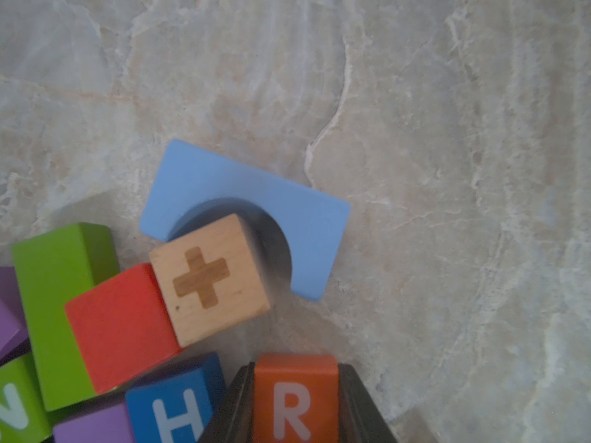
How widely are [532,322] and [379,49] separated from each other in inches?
4.90

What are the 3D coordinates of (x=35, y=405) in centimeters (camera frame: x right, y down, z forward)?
(-9.6, 6.3, 8.8)

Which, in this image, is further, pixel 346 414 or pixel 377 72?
pixel 377 72

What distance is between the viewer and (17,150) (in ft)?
0.39

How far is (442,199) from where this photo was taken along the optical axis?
0.345ft

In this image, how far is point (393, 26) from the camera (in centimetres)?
11.5

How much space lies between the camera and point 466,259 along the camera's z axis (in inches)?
4.00

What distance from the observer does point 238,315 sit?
0.242 ft

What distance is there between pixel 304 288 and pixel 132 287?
54 mm

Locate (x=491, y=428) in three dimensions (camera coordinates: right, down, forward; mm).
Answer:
(77, 76, 94)

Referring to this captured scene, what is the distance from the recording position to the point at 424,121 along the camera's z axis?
109 mm

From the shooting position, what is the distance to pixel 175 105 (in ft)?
0.38

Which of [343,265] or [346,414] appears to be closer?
[346,414]

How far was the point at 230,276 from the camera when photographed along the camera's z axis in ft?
0.25

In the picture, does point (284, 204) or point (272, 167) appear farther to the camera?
point (272, 167)

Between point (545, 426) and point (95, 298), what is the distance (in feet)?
0.56

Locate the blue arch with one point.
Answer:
(250, 207)

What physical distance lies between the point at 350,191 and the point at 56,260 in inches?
4.63
